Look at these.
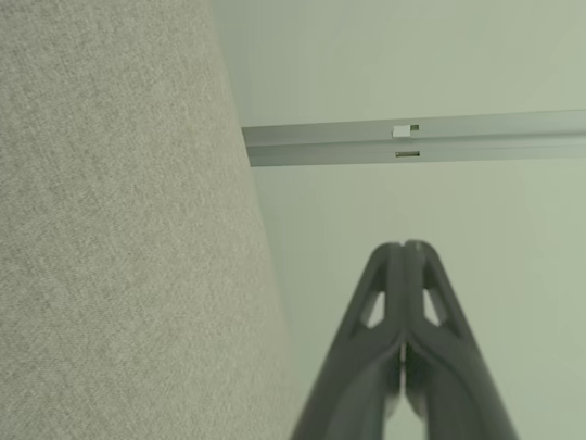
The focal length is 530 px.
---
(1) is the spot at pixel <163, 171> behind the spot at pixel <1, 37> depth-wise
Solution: yep
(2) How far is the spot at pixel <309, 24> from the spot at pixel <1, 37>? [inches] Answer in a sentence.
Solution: As the crow flies, the spot at pixel <309, 24> to the spot at pixel <1, 37> is 21.4 in.
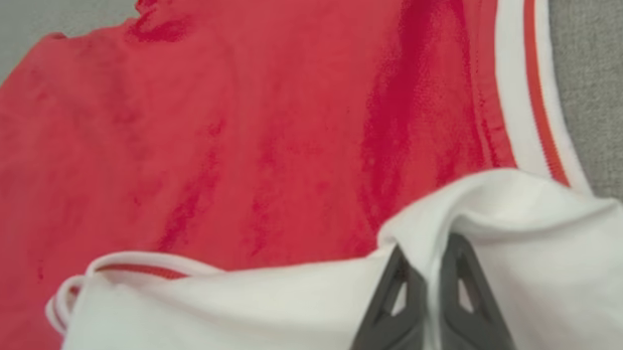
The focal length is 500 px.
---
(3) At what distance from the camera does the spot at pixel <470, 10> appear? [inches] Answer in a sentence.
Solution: From the viewpoint of this photo, the spot at pixel <470, 10> is 6.3 in away.
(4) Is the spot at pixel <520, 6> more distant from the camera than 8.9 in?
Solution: nope
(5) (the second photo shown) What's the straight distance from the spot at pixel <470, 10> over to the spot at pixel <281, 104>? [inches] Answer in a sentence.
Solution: As the crow flies, the spot at pixel <470, 10> to the spot at pixel <281, 104> is 2.9 in.
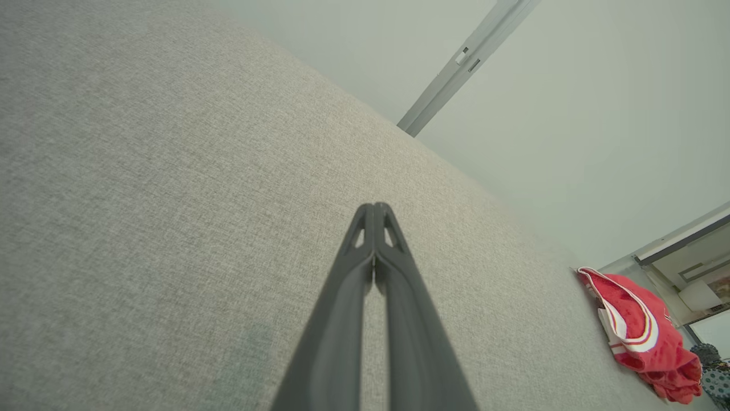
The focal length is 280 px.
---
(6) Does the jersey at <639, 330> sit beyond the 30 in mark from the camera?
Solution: nope
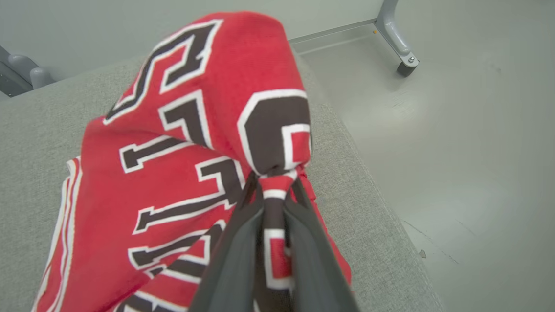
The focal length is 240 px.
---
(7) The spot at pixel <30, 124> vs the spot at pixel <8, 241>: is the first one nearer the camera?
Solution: nope
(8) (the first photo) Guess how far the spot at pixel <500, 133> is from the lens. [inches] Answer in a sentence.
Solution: The spot at pixel <500, 133> lies at roughly 27.7 in from the camera.
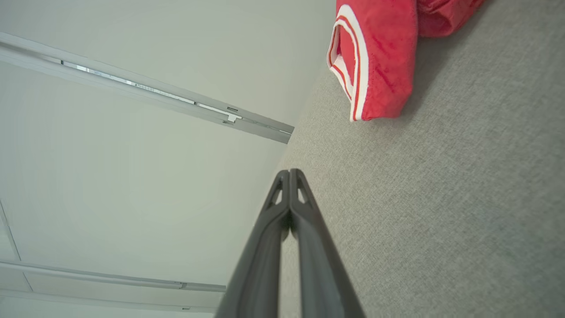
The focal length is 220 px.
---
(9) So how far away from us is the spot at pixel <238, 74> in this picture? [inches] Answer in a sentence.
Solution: Measured from the camera, the spot at pixel <238, 74> is 26.7 in away.
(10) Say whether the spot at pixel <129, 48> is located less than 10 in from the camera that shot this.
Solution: nope
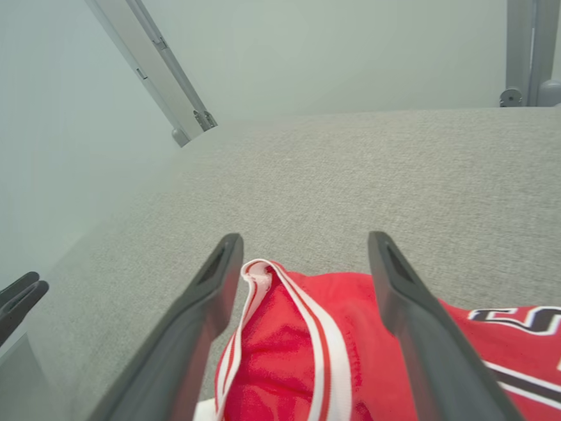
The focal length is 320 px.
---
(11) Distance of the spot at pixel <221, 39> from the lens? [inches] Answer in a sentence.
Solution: The z-distance from the camera to the spot at pixel <221, 39> is 36.2 in.
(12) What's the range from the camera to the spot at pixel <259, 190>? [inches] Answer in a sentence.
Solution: From the viewpoint of this photo, the spot at pixel <259, 190> is 15.3 in away.
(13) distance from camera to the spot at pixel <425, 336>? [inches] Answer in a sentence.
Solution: The estimated depth of the spot at pixel <425, 336> from the camera is 2.7 in.
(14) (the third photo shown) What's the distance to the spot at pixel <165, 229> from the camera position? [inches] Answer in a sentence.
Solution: The spot at pixel <165, 229> is at a depth of 5.8 in.
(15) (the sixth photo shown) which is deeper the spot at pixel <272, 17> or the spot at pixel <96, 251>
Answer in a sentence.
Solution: When the spot at pixel <272, 17> and the spot at pixel <96, 251> are compared by camera distance, the farther is the spot at pixel <272, 17>.
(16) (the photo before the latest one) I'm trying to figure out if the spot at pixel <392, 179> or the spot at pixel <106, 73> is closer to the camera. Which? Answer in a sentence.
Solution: The nearer to the camera, of the spot at pixel <392, 179> and the spot at pixel <106, 73>, is the spot at pixel <392, 179>.
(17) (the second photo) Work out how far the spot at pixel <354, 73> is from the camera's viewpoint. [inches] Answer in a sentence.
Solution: The photo places the spot at pixel <354, 73> at a depth of 6.8 in.
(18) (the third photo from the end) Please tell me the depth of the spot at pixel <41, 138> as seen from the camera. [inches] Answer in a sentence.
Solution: The range from the camera to the spot at pixel <41, 138> is 9.4 in.
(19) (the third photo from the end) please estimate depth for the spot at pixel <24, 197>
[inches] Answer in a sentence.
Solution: The range from the camera to the spot at pixel <24, 197> is 8.3 in.
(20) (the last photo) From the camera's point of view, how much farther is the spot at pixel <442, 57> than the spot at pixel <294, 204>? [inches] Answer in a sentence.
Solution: From the viewpoint, the spot at pixel <442, 57> is farther than the spot at pixel <294, 204> by approximately 10.3 in.
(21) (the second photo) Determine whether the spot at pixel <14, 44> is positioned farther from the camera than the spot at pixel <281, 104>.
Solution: yep
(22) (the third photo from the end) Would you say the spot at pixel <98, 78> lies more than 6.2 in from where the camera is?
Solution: yep
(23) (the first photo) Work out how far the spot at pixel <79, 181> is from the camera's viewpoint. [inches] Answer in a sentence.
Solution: The z-distance from the camera to the spot at pixel <79, 181> is 9.3 in.
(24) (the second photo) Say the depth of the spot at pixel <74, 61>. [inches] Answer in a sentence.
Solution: The spot at pixel <74, 61> lies at roughly 10.6 in from the camera.
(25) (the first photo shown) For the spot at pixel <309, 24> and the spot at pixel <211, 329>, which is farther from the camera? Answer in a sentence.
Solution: Of the spot at pixel <309, 24> and the spot at pixel <211, 329>, the more remote from the camera is the spot at pixel <309, 24>.
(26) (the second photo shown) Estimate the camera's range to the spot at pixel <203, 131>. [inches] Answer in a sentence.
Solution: The distance from the camera to the spot at pixel <203, 131> is 8.2 in.
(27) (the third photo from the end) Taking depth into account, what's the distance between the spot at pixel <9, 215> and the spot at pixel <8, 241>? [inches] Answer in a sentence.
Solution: The spot at pixel <8, 241> lies at a distance from the spot at pixel <9, 215> of about 1.0 in.
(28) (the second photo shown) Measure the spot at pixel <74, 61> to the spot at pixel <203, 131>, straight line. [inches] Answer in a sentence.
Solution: The straight-line distance between the spot at pixel <74, 61> and the spot at pixel <203, 131> is 3.9 in.
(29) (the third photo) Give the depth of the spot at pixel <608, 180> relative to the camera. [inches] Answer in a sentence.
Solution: The range from the camera to the spot at pixel <608, 180> is 32.5 in.
